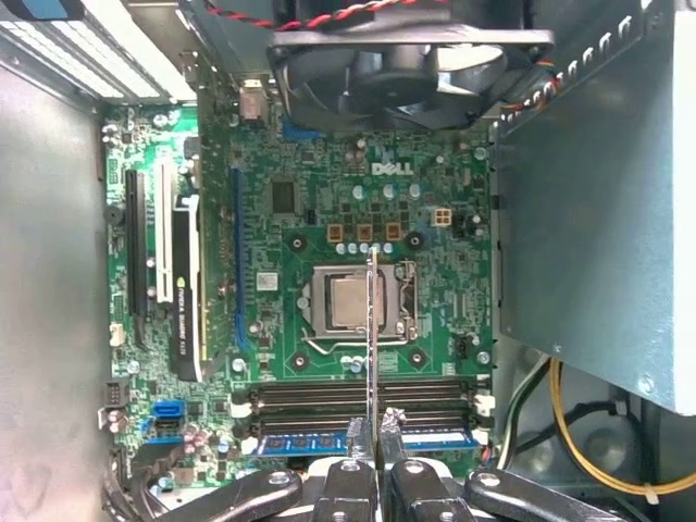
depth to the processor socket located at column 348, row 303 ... 10.6 inches
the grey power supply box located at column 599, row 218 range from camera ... 7.0 inches
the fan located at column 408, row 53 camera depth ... 6.3 inches
